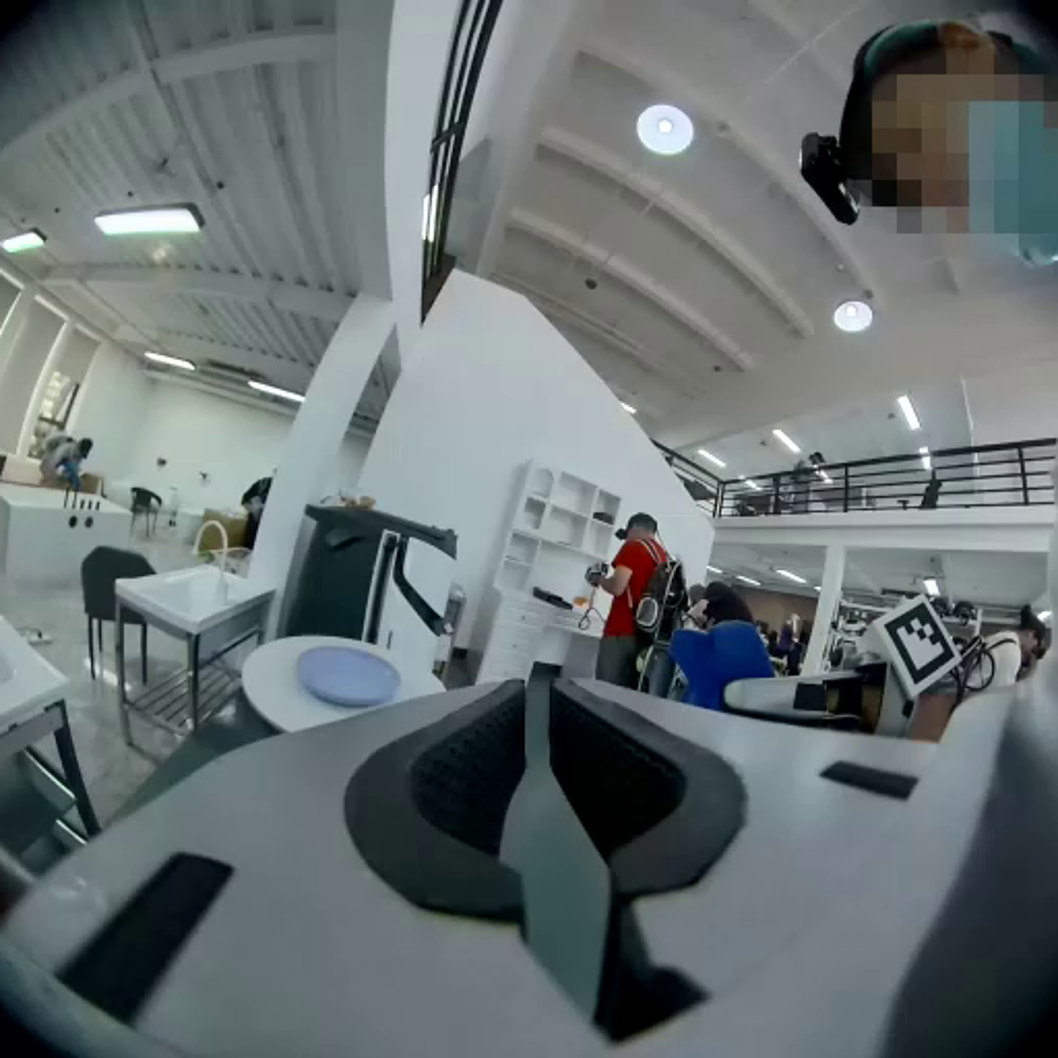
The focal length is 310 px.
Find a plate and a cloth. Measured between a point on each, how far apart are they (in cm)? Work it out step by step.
Plate: pixel (333, 674), depth ≈ 60.1 cm
Cloth: pixel (631, 556), depth ≈ 170.0 cm
Gap across the image ≈ 101.4 cm
Depth gap = 170.0 - 60.1 = 109.9 cm
Straight-line distance = √(gap across the image² + depth gap²) = √(101.4² + 109.9²) = 149.5 cm
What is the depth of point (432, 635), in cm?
135.5
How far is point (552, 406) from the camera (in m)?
2.954
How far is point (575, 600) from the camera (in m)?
2.876
